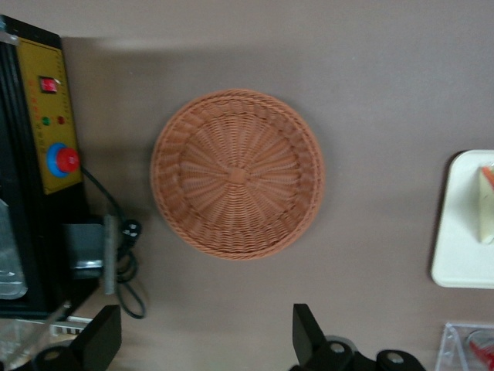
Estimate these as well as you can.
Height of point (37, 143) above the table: 0.113 m
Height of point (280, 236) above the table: 0.043 m
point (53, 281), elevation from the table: 0.120 m
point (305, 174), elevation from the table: 0.031 m
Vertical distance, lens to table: 0.540 m
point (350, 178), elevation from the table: 0.000 m
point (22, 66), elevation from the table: 0.115 m
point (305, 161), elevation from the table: 0.035 m
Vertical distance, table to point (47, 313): 0.131 m
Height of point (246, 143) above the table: 0.016 m
